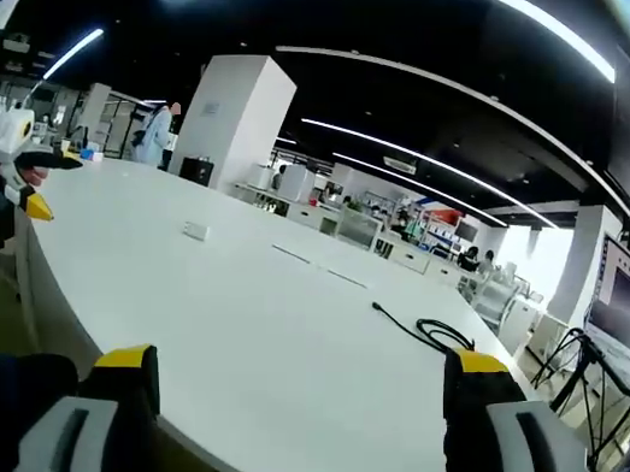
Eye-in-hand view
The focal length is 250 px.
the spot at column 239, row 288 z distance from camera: 0.40 metres
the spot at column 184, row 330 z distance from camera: 0.24 metres
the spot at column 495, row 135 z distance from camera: 2.78 metres
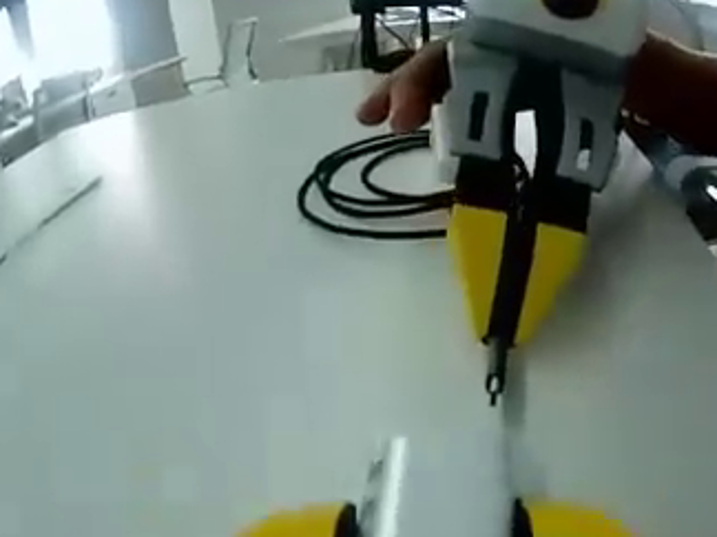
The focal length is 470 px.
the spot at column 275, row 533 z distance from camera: 0.09 metres
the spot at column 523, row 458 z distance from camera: 0.14 metres
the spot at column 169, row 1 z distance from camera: 3.44 metres
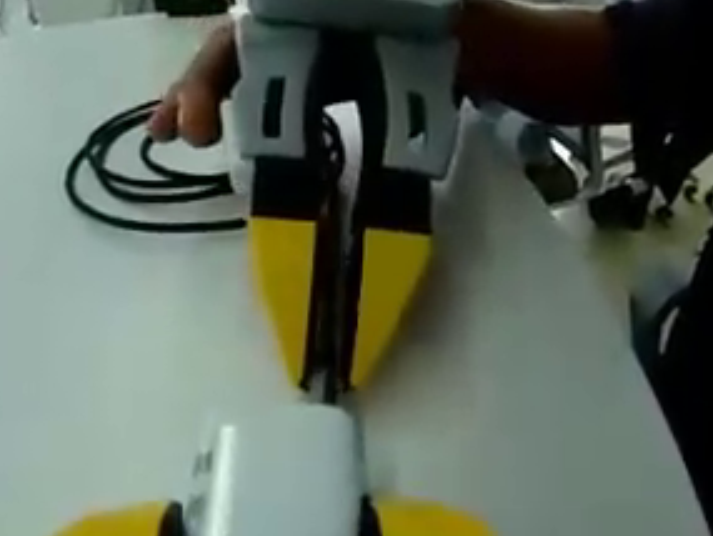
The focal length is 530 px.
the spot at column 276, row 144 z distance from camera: 0.17 metres
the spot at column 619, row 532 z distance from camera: 0.13 metres
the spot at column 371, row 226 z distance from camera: 0.16 metres
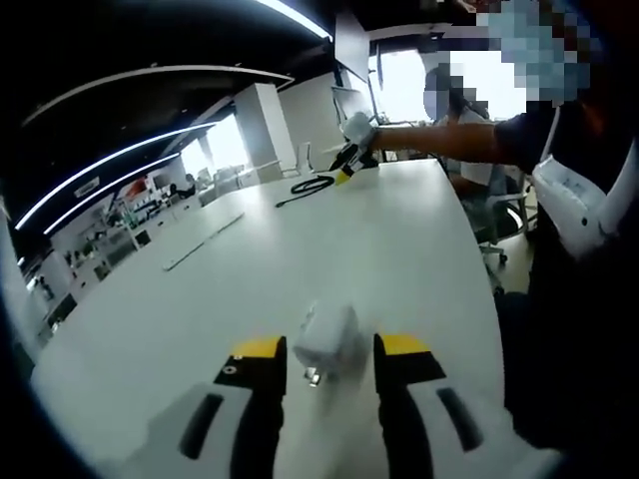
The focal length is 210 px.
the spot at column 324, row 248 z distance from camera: 0.31 metres
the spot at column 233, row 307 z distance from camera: 0.23 metres
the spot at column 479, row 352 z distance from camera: 0.11 metres
